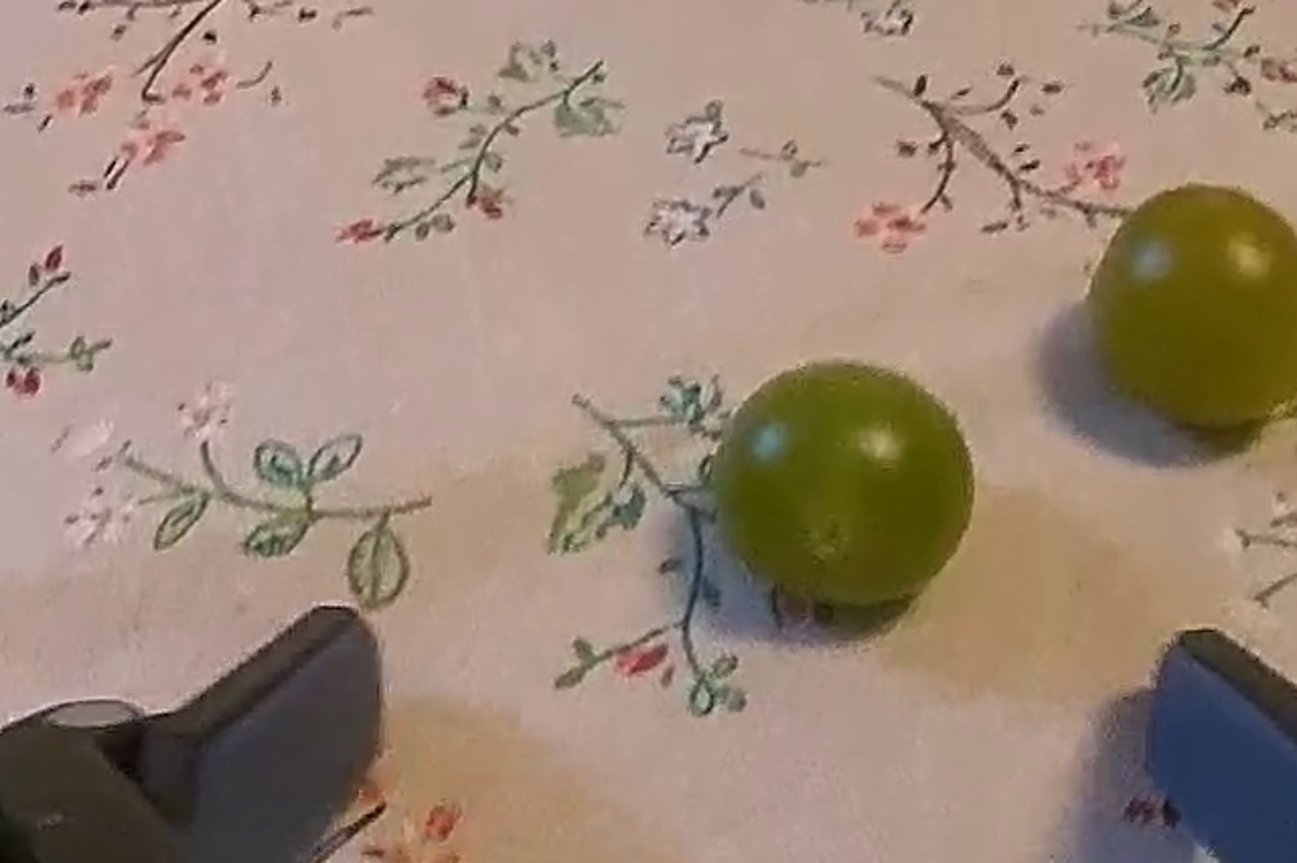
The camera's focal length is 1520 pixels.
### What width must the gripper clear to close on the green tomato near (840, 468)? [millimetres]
Approximately 28 mm.

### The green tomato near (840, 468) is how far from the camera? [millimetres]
Approximately 156 mm.

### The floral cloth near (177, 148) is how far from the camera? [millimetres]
Approximately 219 mm.

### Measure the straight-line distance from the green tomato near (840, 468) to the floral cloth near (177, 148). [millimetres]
Approximately 123 mm.

